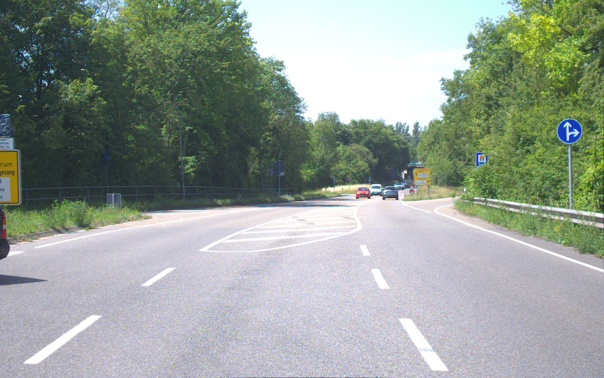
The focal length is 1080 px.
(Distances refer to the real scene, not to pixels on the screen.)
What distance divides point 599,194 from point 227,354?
18939mm

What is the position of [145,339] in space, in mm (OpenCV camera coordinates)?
(-1417, 1401, 9888)

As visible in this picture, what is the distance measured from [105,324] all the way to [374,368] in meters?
3.26

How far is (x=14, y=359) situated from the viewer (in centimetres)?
871

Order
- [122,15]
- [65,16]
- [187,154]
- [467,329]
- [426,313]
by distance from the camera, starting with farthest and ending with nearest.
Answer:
[187,154] > [122,15] > [65,16] > [426,313] > [467,329]

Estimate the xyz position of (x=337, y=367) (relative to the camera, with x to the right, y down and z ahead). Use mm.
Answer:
(293, 1431, 8550)

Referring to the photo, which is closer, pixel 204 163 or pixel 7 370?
pixel 7 370

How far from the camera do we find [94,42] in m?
59.5

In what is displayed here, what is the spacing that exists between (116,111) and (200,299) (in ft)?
148

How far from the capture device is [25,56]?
2148 inches

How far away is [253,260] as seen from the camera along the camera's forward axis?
18.7 metres

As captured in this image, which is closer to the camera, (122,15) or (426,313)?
(426,313)

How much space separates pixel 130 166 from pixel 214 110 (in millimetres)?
11873

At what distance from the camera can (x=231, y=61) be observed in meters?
68.8

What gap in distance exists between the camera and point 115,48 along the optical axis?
2308 inches

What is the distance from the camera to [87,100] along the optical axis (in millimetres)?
56578

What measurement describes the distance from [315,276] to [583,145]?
17.9m

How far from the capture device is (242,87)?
73.5m

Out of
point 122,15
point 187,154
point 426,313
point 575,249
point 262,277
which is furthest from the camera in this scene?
point 187,154

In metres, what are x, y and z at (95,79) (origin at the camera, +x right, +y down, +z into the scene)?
(-11.08, -5.65, 58.27)

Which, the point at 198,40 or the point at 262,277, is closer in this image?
the point at 262,277

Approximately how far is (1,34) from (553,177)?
27.7 metres

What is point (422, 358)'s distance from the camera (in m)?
8.81
